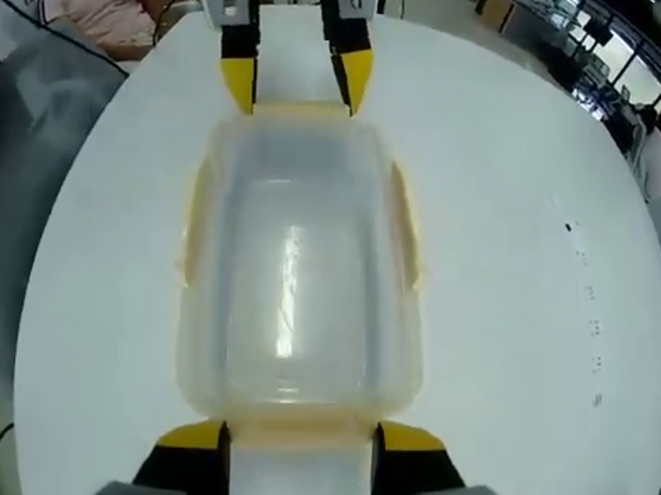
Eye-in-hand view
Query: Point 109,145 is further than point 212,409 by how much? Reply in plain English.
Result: The gap is 8.8cm.
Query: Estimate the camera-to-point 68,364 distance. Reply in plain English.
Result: Roughly 14.5cm.
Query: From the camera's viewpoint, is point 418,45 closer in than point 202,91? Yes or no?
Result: no
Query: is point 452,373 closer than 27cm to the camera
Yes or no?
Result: yes
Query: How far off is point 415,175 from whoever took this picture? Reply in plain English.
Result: It's about 26.1cm away.
